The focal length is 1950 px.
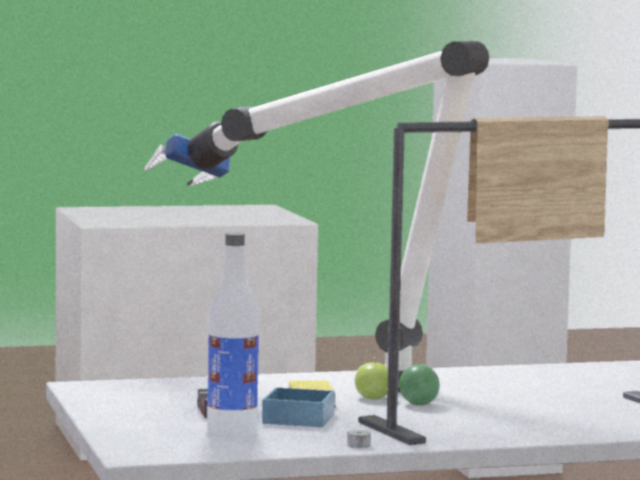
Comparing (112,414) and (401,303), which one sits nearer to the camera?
(112,414)

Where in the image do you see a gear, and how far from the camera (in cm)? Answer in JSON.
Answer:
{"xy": [359, 439], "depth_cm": 284.9}

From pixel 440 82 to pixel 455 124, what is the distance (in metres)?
2.828

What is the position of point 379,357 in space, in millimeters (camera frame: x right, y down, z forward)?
(225, 444, 7351)

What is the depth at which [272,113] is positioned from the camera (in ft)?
10.743

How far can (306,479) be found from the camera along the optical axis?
5520 mm

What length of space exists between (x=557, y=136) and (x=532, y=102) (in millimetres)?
2477

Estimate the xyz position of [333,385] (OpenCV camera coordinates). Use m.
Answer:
(0.023, 0.246, 3.295)

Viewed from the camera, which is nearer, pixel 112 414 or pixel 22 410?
pixel 112 414

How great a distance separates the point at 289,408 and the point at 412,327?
1.161 feet

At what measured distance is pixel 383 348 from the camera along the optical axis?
3.254 m

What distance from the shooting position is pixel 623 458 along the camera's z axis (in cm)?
293.1

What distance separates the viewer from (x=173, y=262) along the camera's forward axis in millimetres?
5673

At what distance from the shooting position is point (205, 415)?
302.6 cm

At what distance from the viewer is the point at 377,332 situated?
10.687ft

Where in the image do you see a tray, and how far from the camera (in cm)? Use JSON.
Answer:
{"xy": [298, 407], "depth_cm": 298.4}

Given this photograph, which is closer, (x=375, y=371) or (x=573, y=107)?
(x=375, y=371)

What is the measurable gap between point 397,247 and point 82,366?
2.871 m

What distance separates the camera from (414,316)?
324.8 cm
